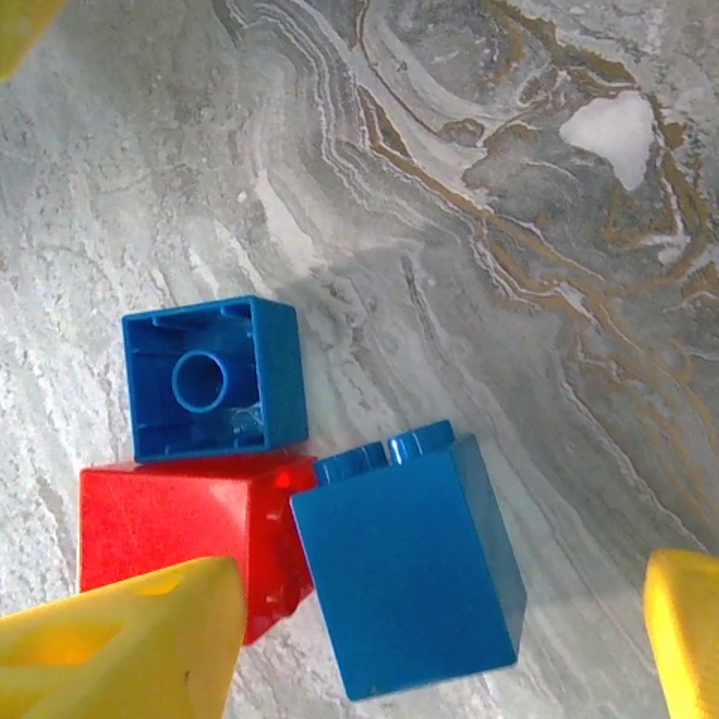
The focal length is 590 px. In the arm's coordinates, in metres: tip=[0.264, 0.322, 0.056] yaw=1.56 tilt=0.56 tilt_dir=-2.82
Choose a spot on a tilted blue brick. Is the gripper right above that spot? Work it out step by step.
Tilted blue brick: pixel (408, 575)
Spot straight below the gripper: (452, 569)
Error right in the picture ≈ -0.008 m
Error up in the picture ≈ -0.001 m
Picture right, in the arm's axes = (cos(yaw), sin(yaw)) = (cos(1.56), sin(1.56)) = (0.011, 1.000)
Picture up, in the arm's axes = (-sin(yaw), cos(yaw)) = (-1.000, 0.011)
Move = error right · picture right + error up · picture up = -0.008 · (0.011, 1.000) + (-0.001) · (-1.000, 0.011) = (0.001, -0.008) m
New position = tip + move = (0.264, 0.322) + (0.001, -0.008) = (0.265, 0.314) m
Distance to move = √(0.001² + (-0.008)²) = 0.008 m
Lined up (within 0.02 m)? 0.008 < 0.02, so yes
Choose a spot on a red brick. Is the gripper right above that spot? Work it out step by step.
Red brick: pixel (168, 525)
Spot straight below the gripper: (452, 569)
Error right in the picture ≈ -0.055 m
Error up in the picture ≈ 0.006 m
Picture right, in the arm's axes = (cos(yaw), sin(yaw)) = (cos(1.56), sin(1.56)) = (0.011, 1.000)
Picture up, in the arm's axes = (-sin(yaw), cos(yaw)) = (-1.000, 0.011)
Move = error right · picture right + error up · picture up = -0.055 · (0.011, 1.000) + 0.006 · (-1.000, 0.011) = (-0.007, -0.055) m
New position = tip + move = (0.264, 0.322) + (-0.007, -0.055) = (0.257, 0.267) m
Distance to move = √((-0.007)² + (-0.055)²) = 0.055 m
Lined up (within 0.02 m)? 0.055 ≥ 0.02, so no
